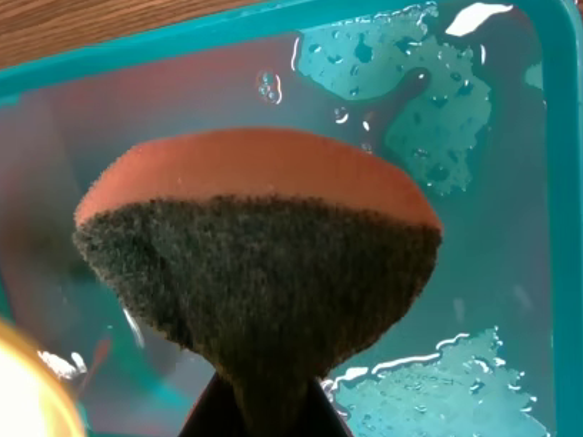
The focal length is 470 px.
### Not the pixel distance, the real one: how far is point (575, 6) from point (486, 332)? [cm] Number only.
16.9

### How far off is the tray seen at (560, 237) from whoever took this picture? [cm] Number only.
24.2

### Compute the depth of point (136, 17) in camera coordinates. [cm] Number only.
27.3

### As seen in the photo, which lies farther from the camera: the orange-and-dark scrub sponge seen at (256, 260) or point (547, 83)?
point (547, 83)

